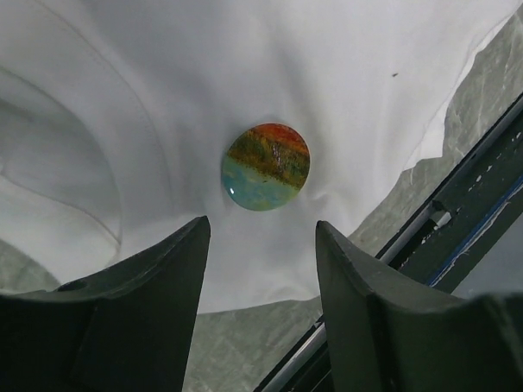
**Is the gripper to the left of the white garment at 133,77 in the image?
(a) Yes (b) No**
b

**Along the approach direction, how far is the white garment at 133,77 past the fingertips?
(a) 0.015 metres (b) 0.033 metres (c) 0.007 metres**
b

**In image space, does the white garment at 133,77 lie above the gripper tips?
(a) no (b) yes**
b

